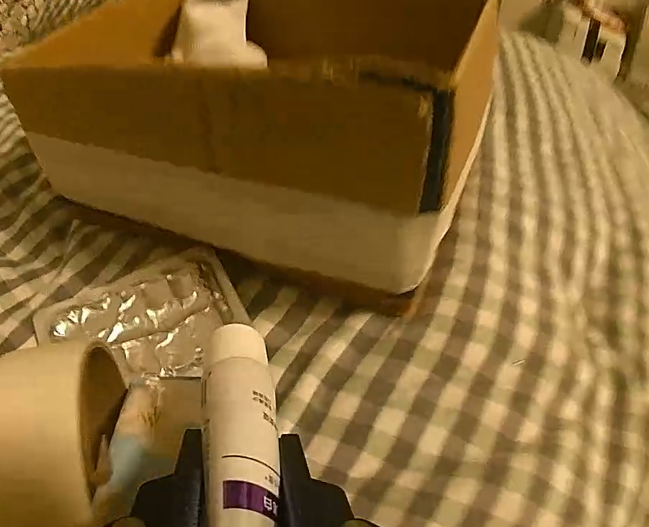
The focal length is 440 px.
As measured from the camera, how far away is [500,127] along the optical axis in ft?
0.997

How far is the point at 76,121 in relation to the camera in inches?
6.64

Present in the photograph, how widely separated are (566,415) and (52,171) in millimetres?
281

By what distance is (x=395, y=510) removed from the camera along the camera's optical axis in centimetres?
12.9

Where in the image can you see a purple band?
(245,495)

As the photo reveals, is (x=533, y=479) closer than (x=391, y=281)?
Yes

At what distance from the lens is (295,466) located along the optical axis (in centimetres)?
9.3

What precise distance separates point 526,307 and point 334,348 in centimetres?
9.3

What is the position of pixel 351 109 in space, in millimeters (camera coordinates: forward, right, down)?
(124, 9, -45)

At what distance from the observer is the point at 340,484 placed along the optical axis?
5.53 inches

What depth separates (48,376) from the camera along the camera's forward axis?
9.4cm

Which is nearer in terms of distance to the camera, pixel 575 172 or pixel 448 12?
pixel 448 12

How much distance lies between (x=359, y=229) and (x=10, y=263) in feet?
0.646

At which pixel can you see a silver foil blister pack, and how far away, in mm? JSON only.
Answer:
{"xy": [141, 316], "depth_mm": 186}

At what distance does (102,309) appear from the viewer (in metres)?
0.186

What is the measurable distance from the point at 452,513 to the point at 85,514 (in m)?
0.111

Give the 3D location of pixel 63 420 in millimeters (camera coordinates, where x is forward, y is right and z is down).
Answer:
(87, -61, 36)

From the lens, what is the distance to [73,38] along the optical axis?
206mm
